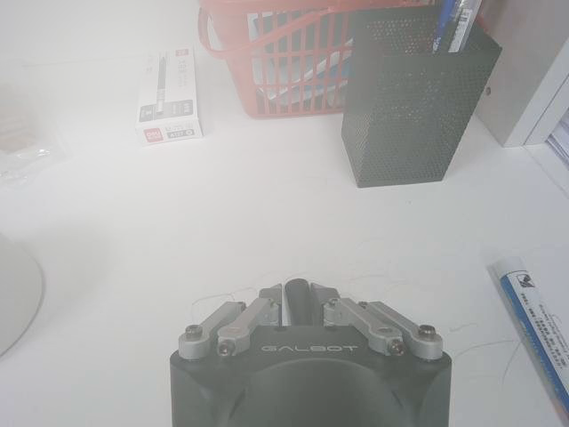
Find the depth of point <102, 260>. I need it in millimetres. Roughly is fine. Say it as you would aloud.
two hundred forty-six millimetres
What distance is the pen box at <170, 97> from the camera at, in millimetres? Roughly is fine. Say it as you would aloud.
three hundred thirty-two millimetres
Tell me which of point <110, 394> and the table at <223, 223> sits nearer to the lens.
point <110, 394>
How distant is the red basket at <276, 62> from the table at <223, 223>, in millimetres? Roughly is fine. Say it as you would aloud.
one hundred forty-three millimetres
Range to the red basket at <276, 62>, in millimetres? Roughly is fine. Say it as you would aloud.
two hundred ninety-one millimetres
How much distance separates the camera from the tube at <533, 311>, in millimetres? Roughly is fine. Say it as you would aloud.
two hundred three millimetres
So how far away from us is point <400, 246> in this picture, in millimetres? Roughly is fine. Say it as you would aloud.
two hundred forty-seven millimetres
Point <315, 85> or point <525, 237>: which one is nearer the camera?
point <525, 237>
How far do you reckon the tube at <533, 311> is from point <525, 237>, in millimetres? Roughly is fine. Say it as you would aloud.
sixty-eight millimetres
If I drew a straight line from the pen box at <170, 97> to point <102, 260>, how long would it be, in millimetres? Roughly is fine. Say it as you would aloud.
one hundred seventy millimetres
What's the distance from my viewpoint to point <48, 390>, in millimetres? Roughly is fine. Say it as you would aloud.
one hundred ninety-five millimetres
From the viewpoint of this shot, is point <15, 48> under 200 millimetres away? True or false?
false
